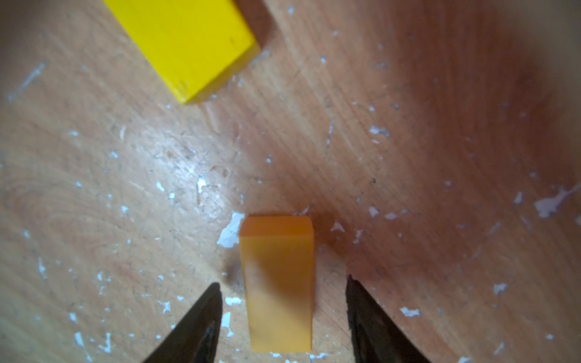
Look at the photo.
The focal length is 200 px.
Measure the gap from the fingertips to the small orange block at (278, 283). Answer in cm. 1.7
